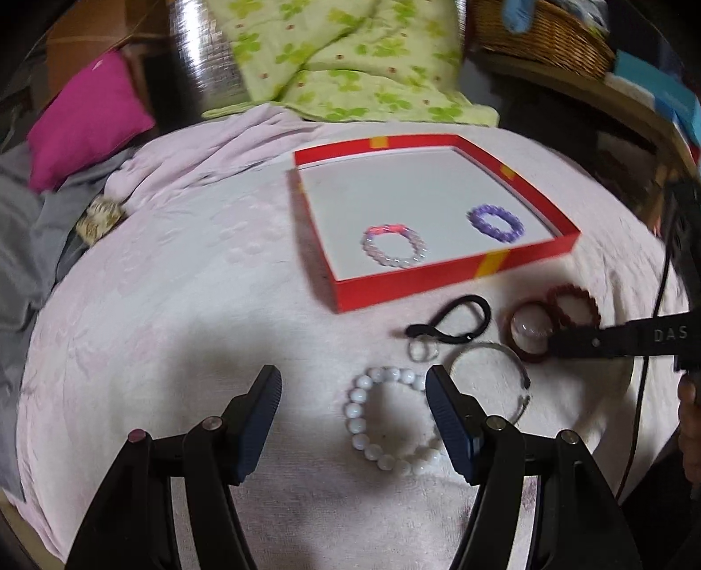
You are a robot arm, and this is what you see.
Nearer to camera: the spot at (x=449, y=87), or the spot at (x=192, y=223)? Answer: The spot at (x=192, y=223)
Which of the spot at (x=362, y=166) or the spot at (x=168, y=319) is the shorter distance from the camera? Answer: The spot at (x=168, y=319)
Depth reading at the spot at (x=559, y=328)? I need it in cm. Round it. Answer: 17 centimetres
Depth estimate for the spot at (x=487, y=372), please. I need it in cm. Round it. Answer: 16 centimetres
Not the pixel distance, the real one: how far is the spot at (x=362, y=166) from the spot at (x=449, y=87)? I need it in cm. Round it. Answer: 70 centimetres
